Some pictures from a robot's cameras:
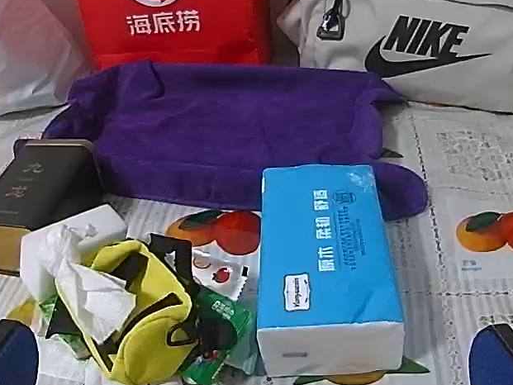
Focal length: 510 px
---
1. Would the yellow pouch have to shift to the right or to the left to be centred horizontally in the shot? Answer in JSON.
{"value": "right"}
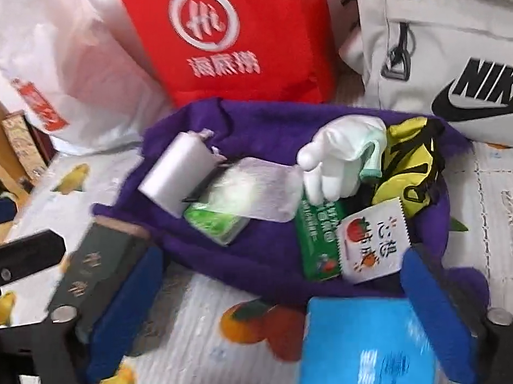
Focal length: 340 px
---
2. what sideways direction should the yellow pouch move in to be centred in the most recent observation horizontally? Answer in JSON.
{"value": "left"}
